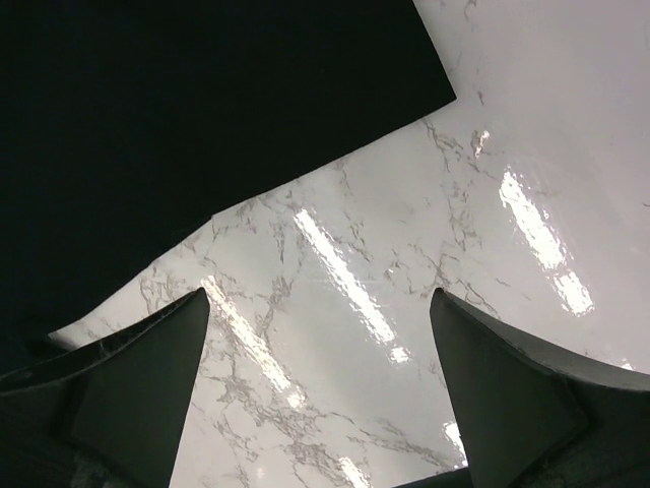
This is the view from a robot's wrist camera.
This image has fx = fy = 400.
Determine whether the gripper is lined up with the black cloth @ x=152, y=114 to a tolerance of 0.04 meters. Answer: no
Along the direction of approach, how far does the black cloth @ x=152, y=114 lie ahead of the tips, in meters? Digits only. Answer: 0.132
